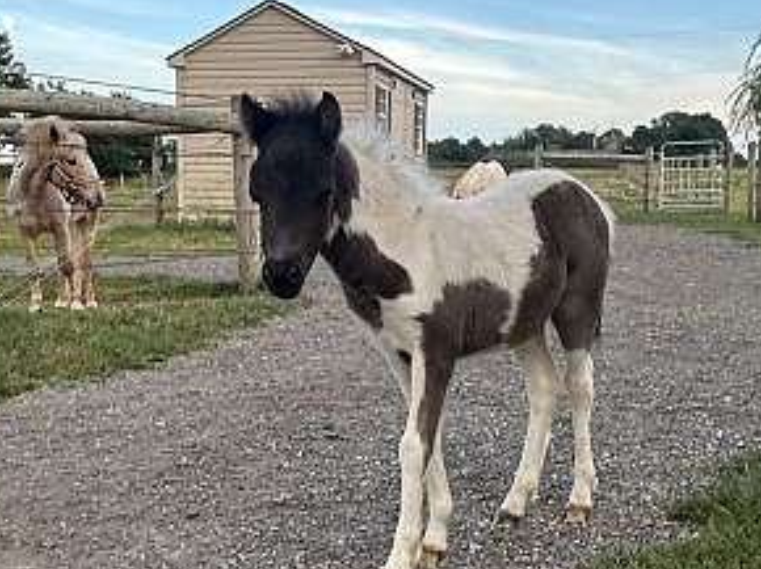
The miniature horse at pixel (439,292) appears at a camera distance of 213 centimetres.
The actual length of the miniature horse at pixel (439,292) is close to 80 centimetres.
